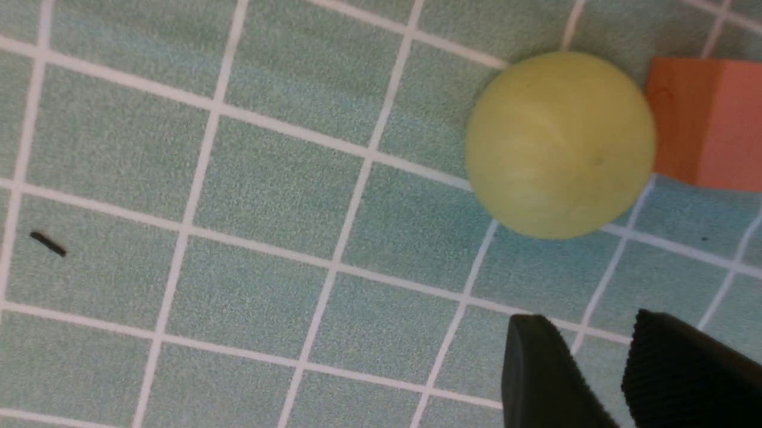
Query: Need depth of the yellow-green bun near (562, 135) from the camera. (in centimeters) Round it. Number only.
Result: 15
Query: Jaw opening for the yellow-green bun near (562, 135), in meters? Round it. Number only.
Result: 0.05
